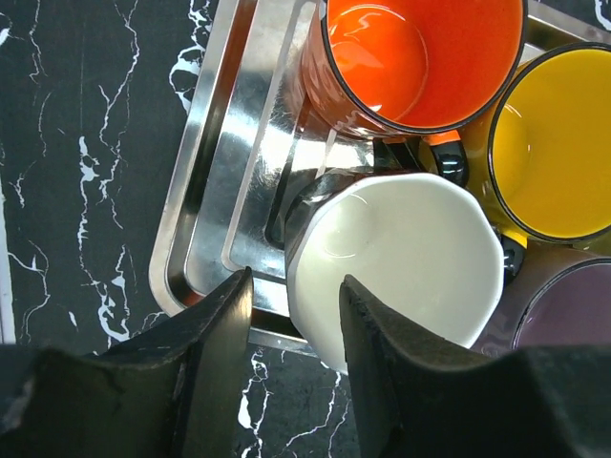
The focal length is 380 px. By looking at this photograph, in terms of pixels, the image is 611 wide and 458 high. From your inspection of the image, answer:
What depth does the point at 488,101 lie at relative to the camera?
15.9cm

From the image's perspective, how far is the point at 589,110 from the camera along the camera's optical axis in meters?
0.186

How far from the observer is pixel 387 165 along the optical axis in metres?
0.244

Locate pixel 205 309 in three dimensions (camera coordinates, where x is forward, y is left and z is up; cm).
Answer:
(9.9, 2.5, -2.1)

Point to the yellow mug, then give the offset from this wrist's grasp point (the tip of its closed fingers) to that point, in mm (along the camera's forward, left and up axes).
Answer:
(564, 144), offset (61, -153, 68)

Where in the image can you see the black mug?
[401, 258]

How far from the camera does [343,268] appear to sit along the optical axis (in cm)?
23.5

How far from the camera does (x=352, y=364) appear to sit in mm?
100

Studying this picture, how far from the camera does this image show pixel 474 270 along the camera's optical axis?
0.146 meters

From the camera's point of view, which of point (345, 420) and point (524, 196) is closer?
point (524, 196)

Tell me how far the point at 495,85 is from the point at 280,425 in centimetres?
25.3

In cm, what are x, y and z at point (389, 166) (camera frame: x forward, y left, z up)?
(24.4, -5.9, 4.2)

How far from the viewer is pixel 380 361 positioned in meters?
0.070

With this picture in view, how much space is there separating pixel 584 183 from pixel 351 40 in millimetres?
151

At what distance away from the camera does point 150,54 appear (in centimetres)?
21.8

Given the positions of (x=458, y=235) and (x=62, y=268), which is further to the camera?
(x=62, y=268)

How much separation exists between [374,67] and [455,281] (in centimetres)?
14.1

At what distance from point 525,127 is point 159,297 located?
256 millimetres

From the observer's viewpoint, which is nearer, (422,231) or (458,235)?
(458,235)
